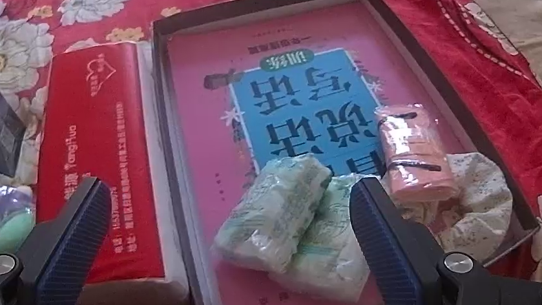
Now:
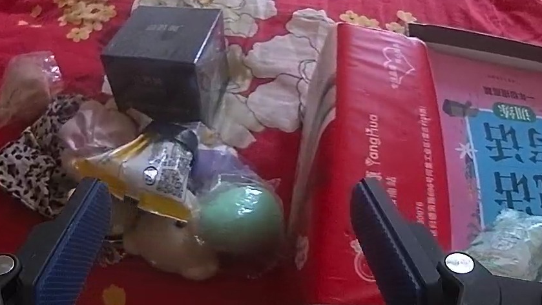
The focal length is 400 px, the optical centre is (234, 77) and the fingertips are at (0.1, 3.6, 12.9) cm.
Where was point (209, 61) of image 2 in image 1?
out of view
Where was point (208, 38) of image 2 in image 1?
out of view
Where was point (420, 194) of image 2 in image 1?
[115, 180]
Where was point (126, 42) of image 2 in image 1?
out of view
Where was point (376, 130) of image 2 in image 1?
[74, 138]
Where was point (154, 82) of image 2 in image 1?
out of view
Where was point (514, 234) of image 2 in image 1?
[264, 183]
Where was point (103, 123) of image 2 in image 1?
out of view
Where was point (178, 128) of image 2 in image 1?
out of view
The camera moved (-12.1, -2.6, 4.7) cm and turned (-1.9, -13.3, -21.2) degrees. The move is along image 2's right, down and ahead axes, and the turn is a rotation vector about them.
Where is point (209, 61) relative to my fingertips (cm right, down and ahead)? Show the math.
In image 1: out of view, so can't triangulate
Estimated depth ≈ 29.3 cm
Right of the camera = (x − centre x) × depth ÷ focal length = (209 − 234) × 29.3 ÷ 400 = -1.8 cm
Down from the camera = (y − centre y) × depth ÷ focal length = (61 − 77) × 29.3 ÷ 400 = -1.2 cm
Offset = (right, down, depth) − fingertips = (-1.8, -1.2, 29.3) − (0.1, 3.6, 12.9) = (-1.9, -4.8, 16.4) cm
Would the fingertips close on that exact spot? no
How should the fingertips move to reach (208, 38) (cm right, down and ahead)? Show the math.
In image 1: out of view, so can't triangulate
Estimated depth ≈ 28.7 cm
Right of the camera = (x − centre x) × depth ÷ focal length = (208 − 234) × 28.7 ÷ 400 = -1.9 cm
Down from the camera = (y − centre y) × depth ÷ focal length = (38 − 77) × 28.7 ÷ 400 = -2.8 cm
Offset = (right, down, depth) − fingertips = (-1.9, -2.8, 28.7) − (0.1, 3.6, 12.9) = (-2.0, -6.4, 15.8) cm
Would the fingertips close on that exact spot? no
